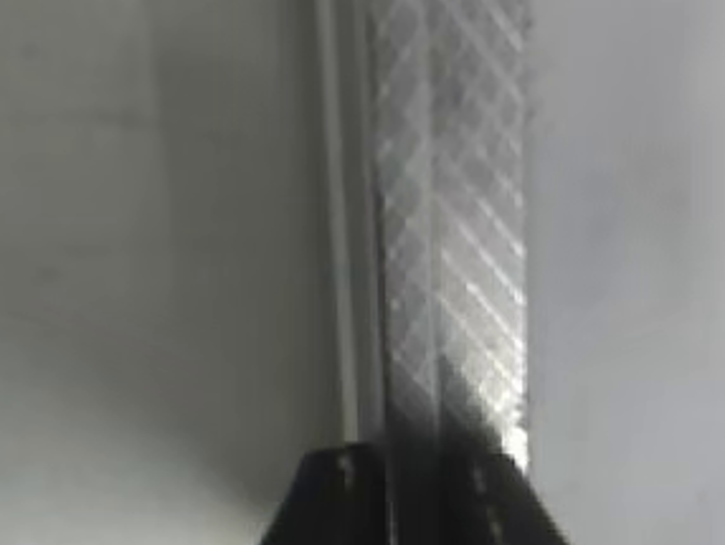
Input: Find the distance between the frame rail at (447, 107) and the camera. Measure in mm. Format: JSON
Output: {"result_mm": 104}
Input: I need to know: is pixel (234, 229) over 200 mm from the camera? Format: JSON
Output: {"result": false}
Input: camera to pixel (596, 105) distance pls
Measure in mm. Format: JSON
Output: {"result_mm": 109}
Input: What's the depth to pixel (513, 87) (mm)? Format: JSON
Output: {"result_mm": 105}
Input: What is the direct line distance between the frame rail at (447, 107) and pixel (632, 404) (mm)? Format: JSON
Output: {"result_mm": 37}
Input: How much distance separates the camera from pixel (475, 378) (mm)? Format: JSON
Output: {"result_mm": 110}
Input: Tell me the distance between the camera and pixel (632, 404). Measure in mm. Format: JSON
Output: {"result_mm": 121}
